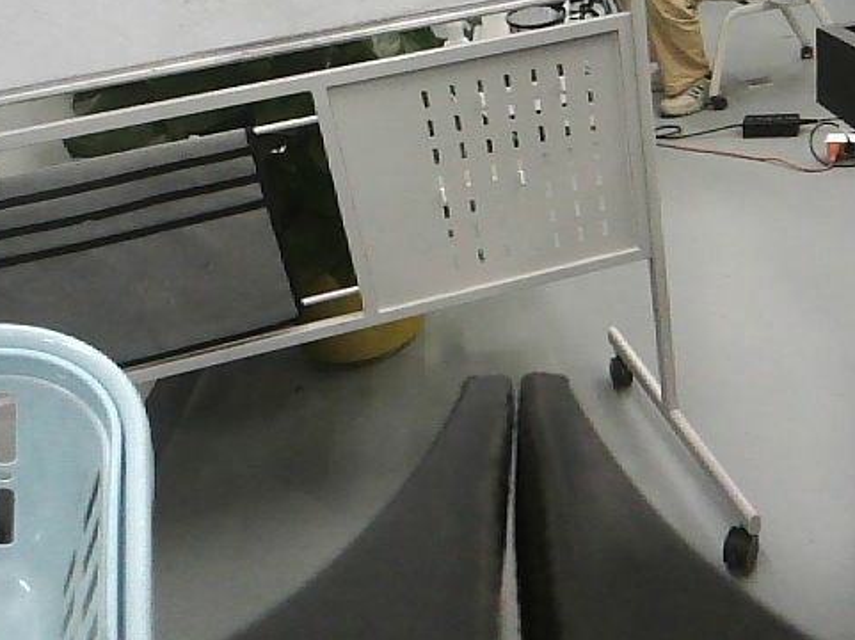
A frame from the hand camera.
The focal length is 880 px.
**Question:** What's the depth to the basket?
**Answer:** 31.5 cm.

**Question:** The basket, relative to the gripper: left side or right side?
**Answer:** Left.

